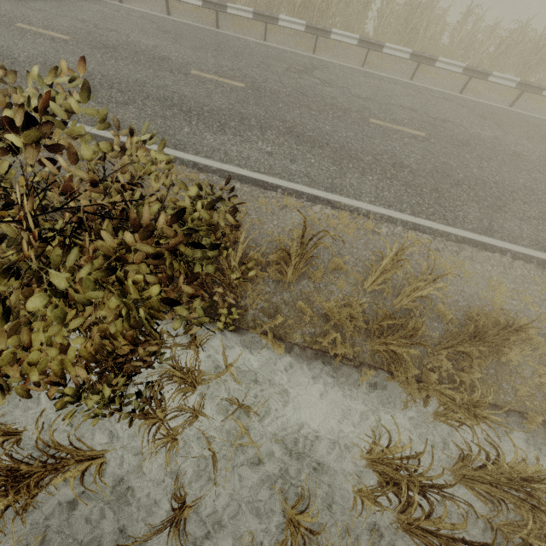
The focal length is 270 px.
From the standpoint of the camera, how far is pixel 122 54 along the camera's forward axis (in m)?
8.66

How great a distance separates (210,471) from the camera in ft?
14.0

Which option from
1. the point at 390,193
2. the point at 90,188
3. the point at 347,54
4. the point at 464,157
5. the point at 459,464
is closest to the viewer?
the point at 90,188

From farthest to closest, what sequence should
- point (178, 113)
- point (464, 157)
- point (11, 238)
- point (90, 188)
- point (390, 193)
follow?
point (464, 157) > point (178, 113) > point (390, 193) > point (11, 238) > point (90, 188)

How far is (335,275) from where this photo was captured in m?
5.88

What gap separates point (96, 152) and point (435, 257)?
6817 mm

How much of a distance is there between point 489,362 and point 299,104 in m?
8.33

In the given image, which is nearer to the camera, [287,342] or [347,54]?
[287,342]

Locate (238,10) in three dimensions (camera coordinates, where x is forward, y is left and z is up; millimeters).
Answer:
(10125, 1281, 9729)

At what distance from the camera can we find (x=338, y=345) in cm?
504

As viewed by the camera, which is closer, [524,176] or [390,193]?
[390,193]

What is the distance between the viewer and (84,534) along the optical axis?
3.73m

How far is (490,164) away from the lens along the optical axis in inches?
321

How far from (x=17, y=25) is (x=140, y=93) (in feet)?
17.3

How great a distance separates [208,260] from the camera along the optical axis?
3.29 metres

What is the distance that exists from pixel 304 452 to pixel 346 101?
9.81m

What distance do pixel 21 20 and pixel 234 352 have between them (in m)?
12.8

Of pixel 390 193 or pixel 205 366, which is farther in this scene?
pixel 390 193

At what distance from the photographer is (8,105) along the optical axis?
2.52m

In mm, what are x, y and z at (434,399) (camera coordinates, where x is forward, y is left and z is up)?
(5137, -3042, -2384)

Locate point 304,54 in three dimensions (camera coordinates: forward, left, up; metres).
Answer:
(10.52, -1.23, 8.43)

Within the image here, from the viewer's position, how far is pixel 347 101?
892 cm

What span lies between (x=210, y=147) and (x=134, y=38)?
5.96m
